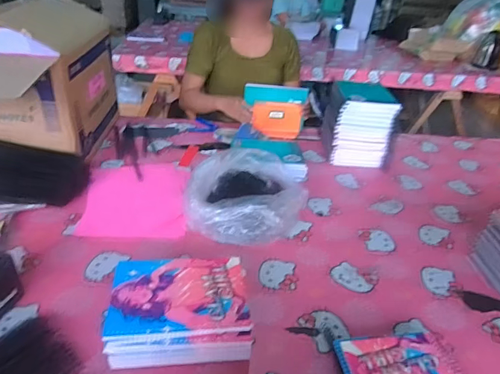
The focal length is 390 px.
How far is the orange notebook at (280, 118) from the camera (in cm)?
125.7
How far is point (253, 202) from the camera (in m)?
0.830
